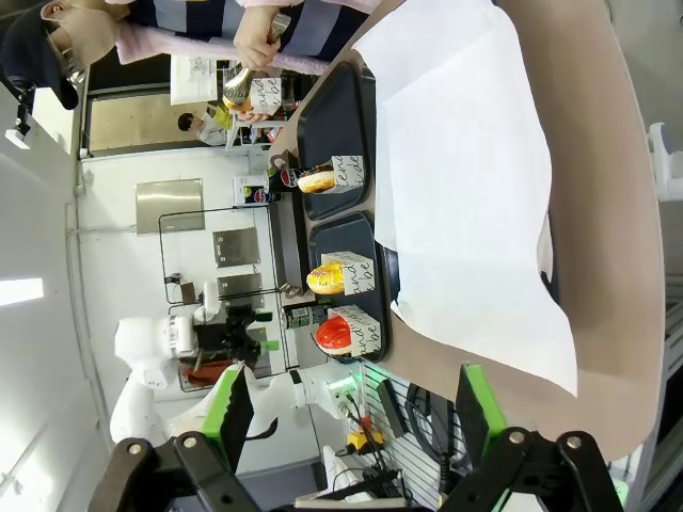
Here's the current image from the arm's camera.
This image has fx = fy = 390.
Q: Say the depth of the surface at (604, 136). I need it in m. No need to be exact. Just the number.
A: 0.25
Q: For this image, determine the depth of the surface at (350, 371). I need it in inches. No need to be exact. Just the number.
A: 45
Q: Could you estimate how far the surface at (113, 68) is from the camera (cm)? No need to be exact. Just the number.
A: 251
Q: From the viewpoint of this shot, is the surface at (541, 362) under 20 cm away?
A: Nope.
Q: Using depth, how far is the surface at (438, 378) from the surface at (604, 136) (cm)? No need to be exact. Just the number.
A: 37
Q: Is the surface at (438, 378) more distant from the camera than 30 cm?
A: Yep.
